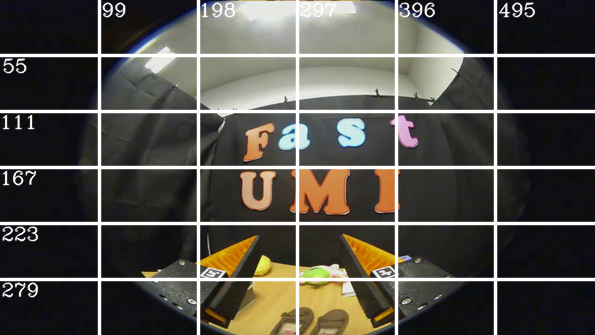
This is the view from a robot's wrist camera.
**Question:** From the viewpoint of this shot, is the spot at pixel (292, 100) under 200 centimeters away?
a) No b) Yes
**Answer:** b

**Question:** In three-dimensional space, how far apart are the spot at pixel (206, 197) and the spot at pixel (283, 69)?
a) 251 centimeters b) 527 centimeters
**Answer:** a

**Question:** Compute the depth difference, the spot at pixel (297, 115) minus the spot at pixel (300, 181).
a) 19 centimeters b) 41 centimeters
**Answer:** a

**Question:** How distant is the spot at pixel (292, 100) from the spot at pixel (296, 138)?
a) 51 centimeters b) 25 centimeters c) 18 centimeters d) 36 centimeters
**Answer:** a

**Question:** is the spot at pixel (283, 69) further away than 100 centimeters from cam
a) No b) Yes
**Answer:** b

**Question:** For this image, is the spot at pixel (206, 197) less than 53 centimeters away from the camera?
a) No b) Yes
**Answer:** a

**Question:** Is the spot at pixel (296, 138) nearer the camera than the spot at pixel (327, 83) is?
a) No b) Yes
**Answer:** b

